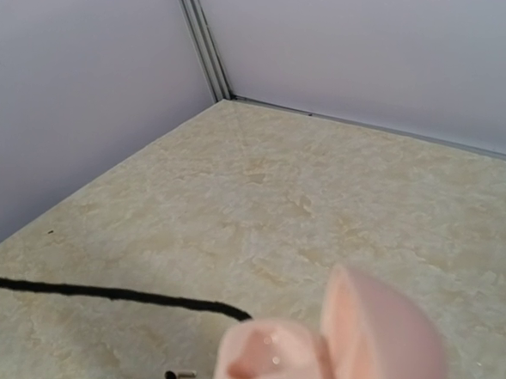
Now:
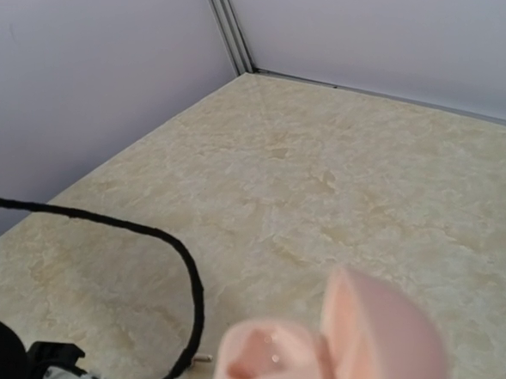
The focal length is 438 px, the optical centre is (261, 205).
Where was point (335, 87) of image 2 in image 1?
[310, 114]
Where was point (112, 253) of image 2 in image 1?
[95, 274]
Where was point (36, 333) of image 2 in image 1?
[21, 352]
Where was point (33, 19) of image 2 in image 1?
[18, 43]
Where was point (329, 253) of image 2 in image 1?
[306, 274]
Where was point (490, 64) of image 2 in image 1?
[458, 94]
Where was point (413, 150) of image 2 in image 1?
[385, 176]
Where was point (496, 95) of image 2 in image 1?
[463, 124]
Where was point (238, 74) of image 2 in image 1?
[216, 100]
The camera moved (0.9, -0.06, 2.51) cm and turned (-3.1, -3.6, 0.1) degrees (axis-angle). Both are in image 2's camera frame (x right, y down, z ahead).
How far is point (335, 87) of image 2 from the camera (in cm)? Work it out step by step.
In image 1: (310, 114)
Lens distortion: small
Corrected for the turn = (310, 114) rotated by (3.1, 3.6, -0.1) degrees = (339, 88)
Disparity in x = 339 - 335 = 4 px, too small to triangulate
Depth by eye ≈ 78.6 cm
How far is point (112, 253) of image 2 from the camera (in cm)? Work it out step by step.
In image 1: (95, 274)
Lens distortion: too large to triangulate
Depth by eye ≈ 58.3 cm
